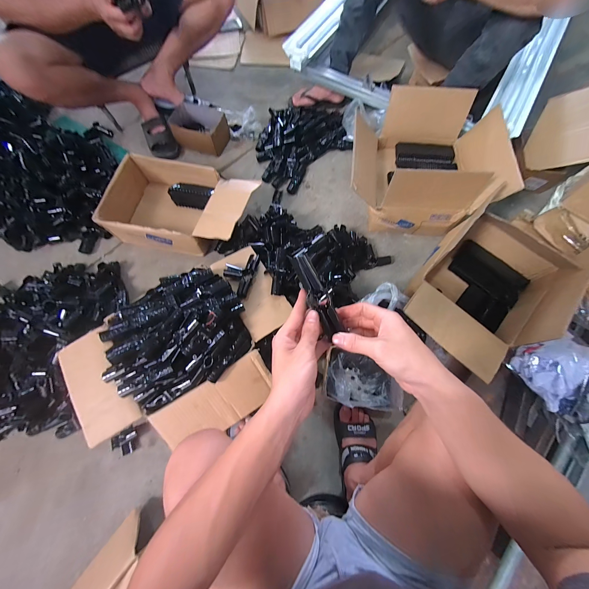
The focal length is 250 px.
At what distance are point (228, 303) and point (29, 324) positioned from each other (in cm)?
62.5

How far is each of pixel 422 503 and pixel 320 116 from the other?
1.261 metres

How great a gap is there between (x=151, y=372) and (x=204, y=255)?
0.434 m

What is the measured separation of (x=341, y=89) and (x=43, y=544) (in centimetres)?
164.9

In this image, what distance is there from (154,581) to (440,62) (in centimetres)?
153.0

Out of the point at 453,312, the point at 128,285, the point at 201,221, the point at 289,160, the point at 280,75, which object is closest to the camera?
the point at 453,312

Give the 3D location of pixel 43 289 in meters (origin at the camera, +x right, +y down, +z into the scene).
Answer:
(-0.776, -0.016, 0.775)

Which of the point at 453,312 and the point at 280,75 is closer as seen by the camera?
the point at 453,312

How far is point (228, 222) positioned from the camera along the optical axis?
74.3cm

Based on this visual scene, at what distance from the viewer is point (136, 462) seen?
0.689m

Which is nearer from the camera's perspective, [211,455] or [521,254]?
[211,455]

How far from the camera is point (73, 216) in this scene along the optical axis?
87.6 centimetres

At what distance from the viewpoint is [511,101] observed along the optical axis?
2.724 feet

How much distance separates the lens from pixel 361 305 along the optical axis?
355mm

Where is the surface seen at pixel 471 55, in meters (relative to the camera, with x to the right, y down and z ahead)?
(0.529, -0.714, 0.748)

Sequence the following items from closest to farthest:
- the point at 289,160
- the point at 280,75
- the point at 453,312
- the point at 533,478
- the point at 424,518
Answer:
the point at 533,478 < the point at 424,518 < the point at 453,312 < the point at 289,160 < the point at 280,75

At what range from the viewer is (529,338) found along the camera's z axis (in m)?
0.599

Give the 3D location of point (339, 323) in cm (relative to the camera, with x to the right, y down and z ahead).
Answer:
(6.3, 4.1, 35.4)

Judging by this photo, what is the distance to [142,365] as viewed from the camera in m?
0.595

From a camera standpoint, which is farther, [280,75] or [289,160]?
[280,75]

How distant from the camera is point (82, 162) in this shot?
3.072 feet

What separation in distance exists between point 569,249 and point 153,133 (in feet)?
4.730

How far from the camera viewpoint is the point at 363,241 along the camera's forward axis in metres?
0.857
